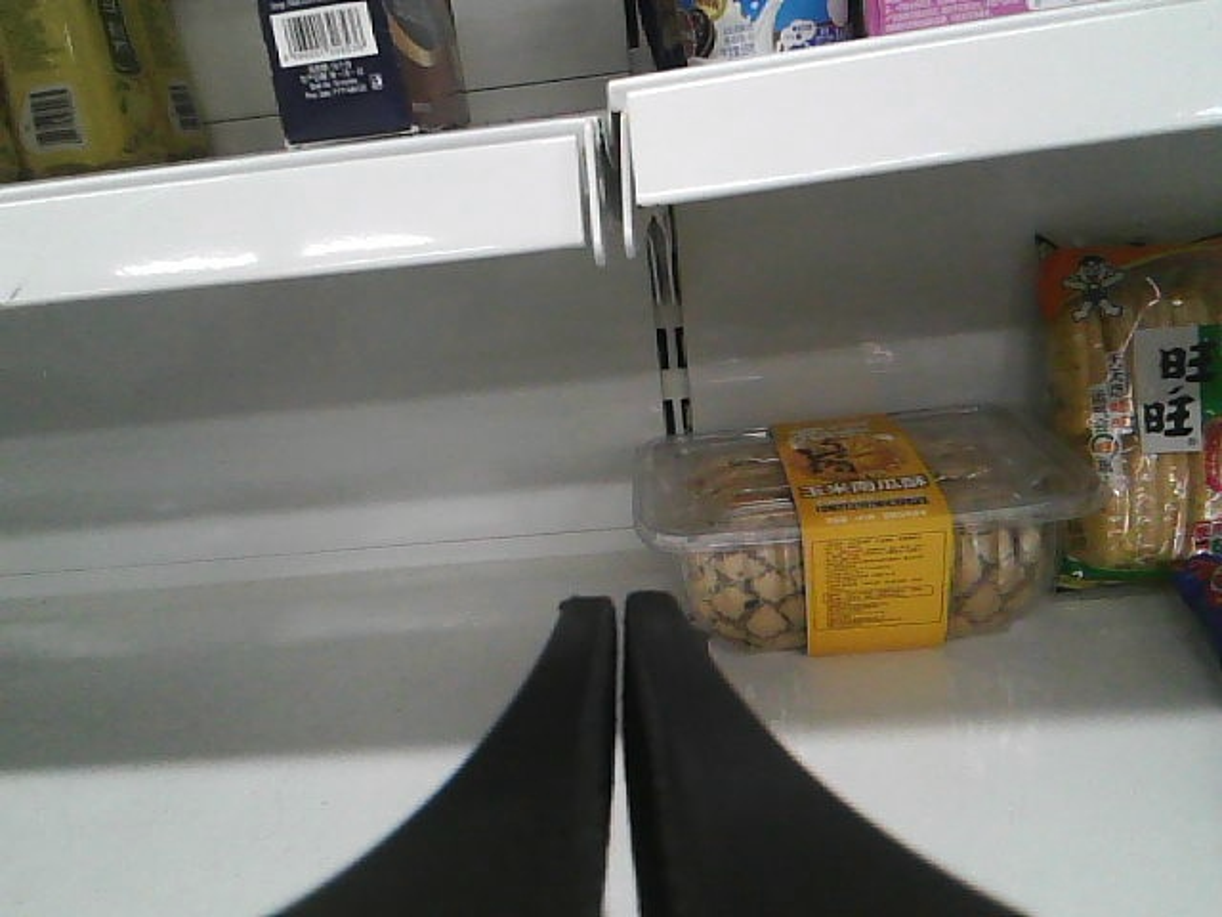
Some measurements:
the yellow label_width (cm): 7.3
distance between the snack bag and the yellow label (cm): 18.6
